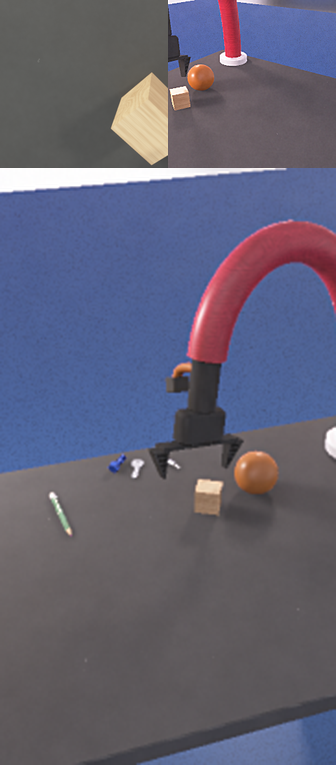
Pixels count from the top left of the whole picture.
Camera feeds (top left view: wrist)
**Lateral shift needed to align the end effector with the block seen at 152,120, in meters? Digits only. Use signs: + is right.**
+0.026

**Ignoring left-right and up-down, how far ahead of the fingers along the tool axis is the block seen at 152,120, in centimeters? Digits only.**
2.4

